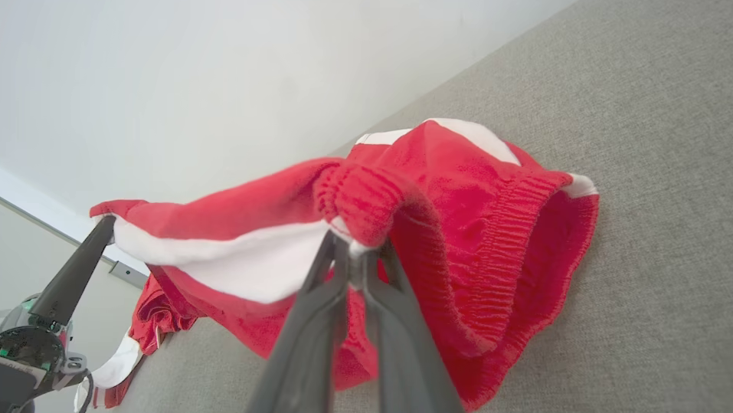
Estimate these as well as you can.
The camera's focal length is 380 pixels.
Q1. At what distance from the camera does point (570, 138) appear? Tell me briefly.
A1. Approximately 7.0in.

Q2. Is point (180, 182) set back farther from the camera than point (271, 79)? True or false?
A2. true

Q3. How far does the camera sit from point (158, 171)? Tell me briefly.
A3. Estimated at 33.8in.

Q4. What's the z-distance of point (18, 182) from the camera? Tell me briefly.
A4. I'd estimate 38.9in.

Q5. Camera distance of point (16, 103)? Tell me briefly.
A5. 30.1in from the camera.

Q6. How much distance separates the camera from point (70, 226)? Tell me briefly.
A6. It's 41.2in away.

